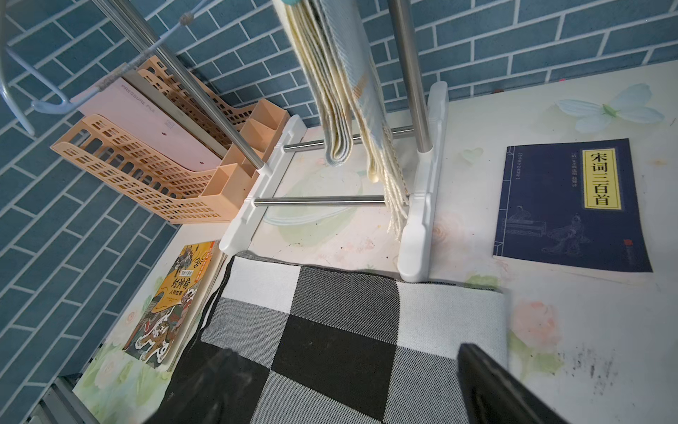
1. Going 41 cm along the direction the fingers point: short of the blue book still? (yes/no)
No
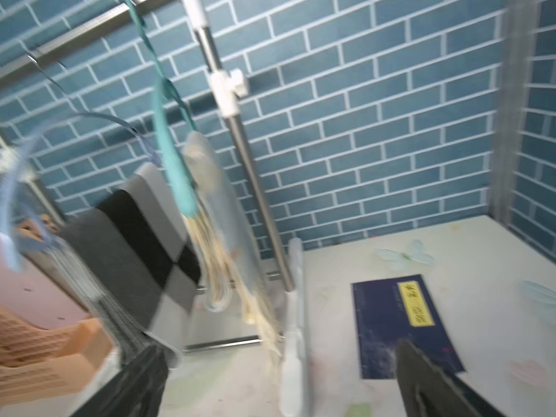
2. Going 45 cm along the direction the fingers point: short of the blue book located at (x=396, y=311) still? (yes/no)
No
